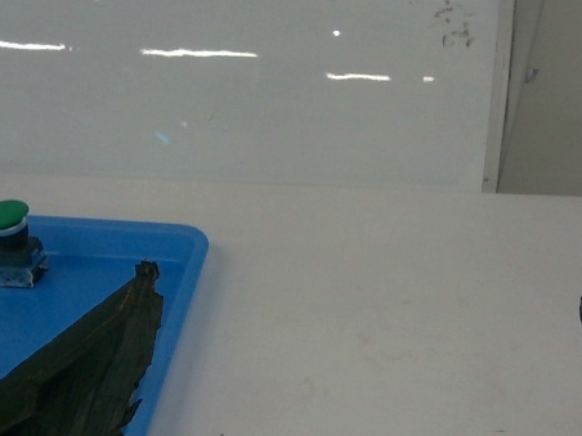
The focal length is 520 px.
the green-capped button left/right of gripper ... left
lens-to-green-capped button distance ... 43.8 centimeters
